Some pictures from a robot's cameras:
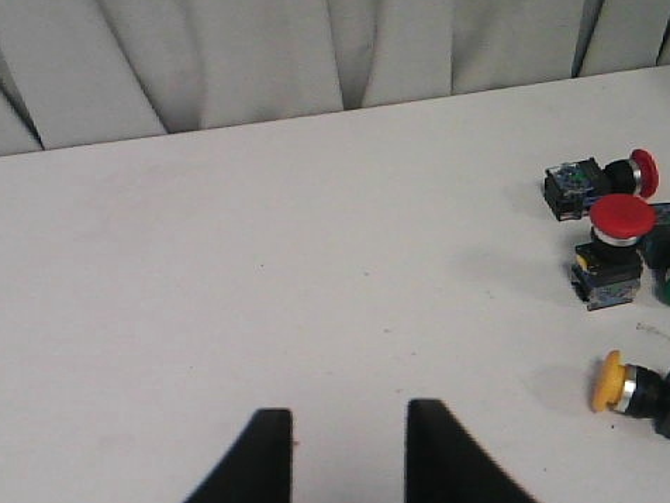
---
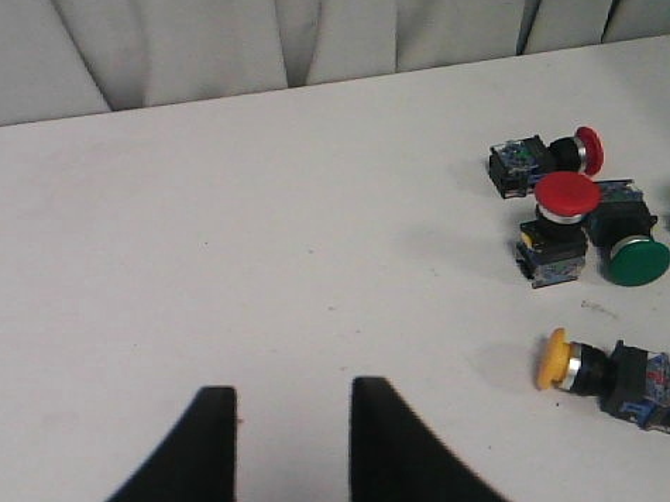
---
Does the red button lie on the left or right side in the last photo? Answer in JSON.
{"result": "right"}

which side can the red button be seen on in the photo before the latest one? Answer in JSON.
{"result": "right"}

